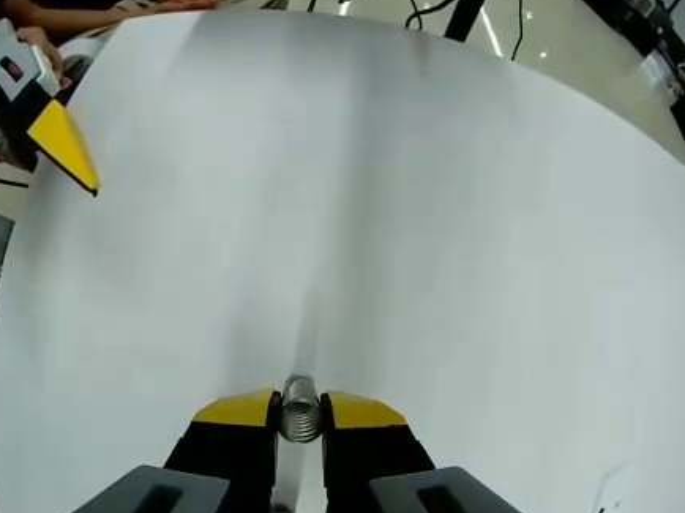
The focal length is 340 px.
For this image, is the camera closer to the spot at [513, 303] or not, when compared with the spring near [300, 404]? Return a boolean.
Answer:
False
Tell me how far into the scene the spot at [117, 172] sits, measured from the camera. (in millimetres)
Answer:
Depth: 208 millimetres.
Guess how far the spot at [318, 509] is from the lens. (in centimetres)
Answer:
Maybe 16.7 centimetres.
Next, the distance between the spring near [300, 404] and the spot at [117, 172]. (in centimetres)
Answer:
Around 21.9 centimetres, point to point.
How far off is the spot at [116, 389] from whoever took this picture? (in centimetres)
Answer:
16.7 centimetres.
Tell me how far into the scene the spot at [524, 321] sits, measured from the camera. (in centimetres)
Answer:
Around 22.4 centimetres.
